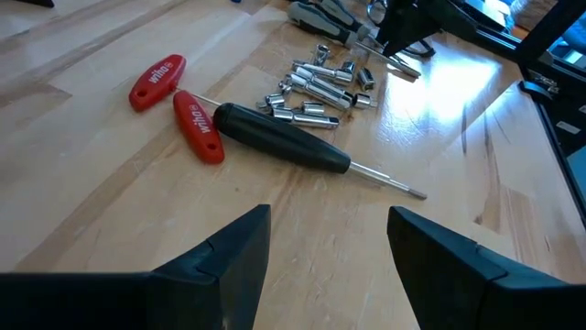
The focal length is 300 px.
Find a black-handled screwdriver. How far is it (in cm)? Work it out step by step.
Location: (257, 129)
Edge pixels: (302, 164), (314, 136)
Span in pixels = √((314 − 302)² + (164 − 136)²) = 30 px
Real span ≈ 2.6 cm
Depth = focal length × real span / span in pixels = 300 × 2.6 / 30 = 26.0 cm
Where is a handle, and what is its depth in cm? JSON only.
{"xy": [306, 15], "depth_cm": 40.6}
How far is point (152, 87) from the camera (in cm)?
24.9
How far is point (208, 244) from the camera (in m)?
0.073
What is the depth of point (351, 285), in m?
0.204
